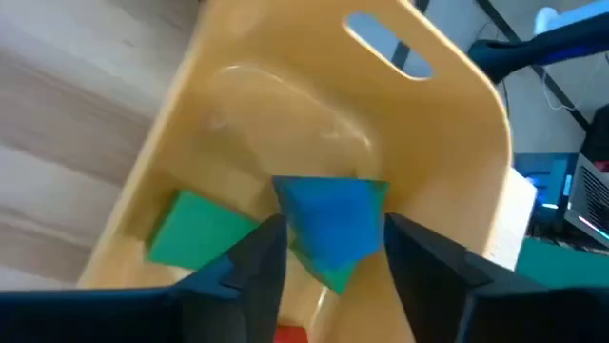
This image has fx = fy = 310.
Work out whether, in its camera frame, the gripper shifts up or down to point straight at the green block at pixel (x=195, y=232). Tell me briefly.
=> Looks like down.
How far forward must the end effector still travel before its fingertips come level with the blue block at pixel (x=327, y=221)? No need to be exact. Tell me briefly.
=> Roughly 2 cm.
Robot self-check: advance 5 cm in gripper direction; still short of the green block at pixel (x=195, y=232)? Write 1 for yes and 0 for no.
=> 0
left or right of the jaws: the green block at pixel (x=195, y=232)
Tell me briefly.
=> Confirmed: left.
